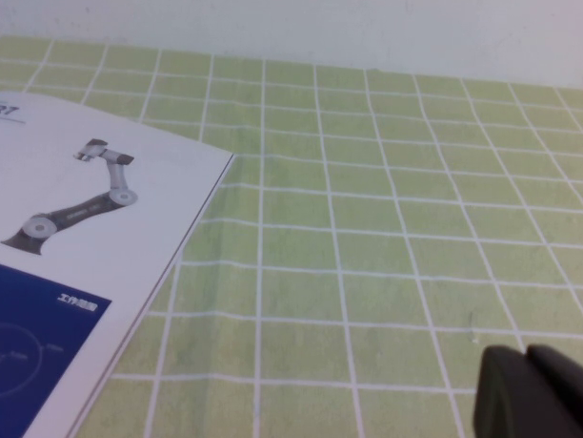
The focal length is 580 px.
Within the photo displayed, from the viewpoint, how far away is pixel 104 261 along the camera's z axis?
324 millimetres

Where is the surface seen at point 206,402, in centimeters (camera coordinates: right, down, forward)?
(-3.9, 8.5, 26.7)

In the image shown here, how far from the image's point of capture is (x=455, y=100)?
0.544 metres

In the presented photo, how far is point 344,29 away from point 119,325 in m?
0.367

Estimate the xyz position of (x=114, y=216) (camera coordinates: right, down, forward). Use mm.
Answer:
(-108, -2, 355)

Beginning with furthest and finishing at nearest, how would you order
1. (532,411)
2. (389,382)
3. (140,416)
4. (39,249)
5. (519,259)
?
1. (519,259)
2. (39,249)
3. (389,382)
4. (140,416)
5. (532,411)

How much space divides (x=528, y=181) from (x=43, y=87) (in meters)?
0.388

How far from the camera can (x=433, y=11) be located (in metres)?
0.536

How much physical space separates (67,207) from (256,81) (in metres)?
0.229

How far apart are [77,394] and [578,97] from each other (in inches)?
21.25

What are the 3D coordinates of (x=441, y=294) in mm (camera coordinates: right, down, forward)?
(89, 45, 344)

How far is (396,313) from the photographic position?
0.326 m

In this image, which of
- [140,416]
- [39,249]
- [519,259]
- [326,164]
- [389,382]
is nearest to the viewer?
[140,416]

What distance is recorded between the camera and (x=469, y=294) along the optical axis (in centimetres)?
34.7

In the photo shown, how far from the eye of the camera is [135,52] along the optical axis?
0.532m

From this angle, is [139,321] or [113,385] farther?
[139,321]

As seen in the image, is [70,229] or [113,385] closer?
[113,385]

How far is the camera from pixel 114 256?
32.9 centimetres

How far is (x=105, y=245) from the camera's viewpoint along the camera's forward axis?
334 millimetres

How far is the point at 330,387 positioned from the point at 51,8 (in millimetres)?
428

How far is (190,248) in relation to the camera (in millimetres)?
344

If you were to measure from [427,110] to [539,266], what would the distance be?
199 mm

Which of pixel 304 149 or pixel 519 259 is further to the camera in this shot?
pixel 304 149
